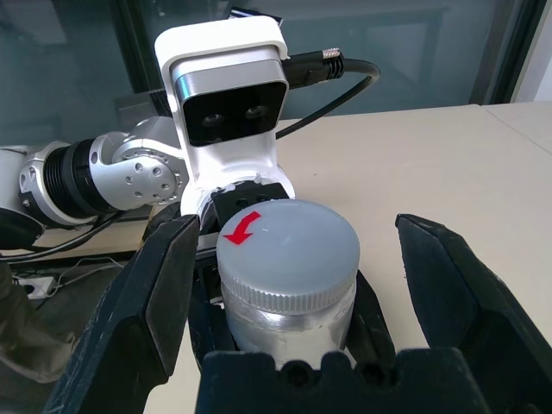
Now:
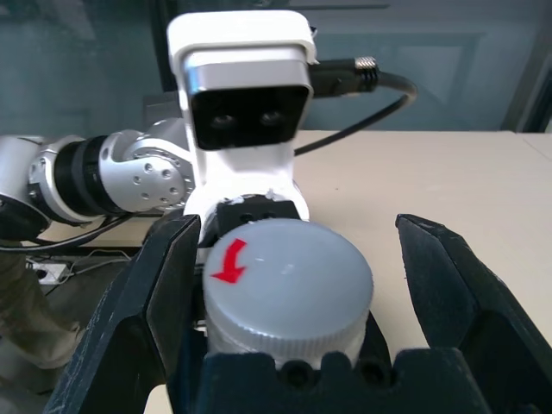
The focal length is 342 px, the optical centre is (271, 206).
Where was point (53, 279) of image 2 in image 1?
[42, 292]
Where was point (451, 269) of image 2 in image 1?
on the gripper
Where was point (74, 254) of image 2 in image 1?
[60, 265]
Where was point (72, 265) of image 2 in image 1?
[60, 276]
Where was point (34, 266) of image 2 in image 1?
[20, 281]
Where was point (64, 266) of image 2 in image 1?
[51, 278]
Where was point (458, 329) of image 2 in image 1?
on the gripper
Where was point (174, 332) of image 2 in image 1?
on the gripper
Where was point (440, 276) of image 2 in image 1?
on the gripper
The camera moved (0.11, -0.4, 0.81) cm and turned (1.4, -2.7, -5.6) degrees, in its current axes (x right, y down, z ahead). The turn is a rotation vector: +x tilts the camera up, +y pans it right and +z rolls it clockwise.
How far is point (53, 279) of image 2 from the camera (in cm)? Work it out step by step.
Match in image 1: (42, 292)
Lens distortion: small
Corrected for the turn = (42, 292) rotated by (-1.4, 2.7, 5.6) degrees = (56, 277)
Shift in x = 56 - 53 = 3 px, too small to triangulate
Depth ≈ 84.2 cm
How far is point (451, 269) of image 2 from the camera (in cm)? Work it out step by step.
Match in image 1: it moves with the camera, so can't triangulate
Depth ≈ 8.9 cm
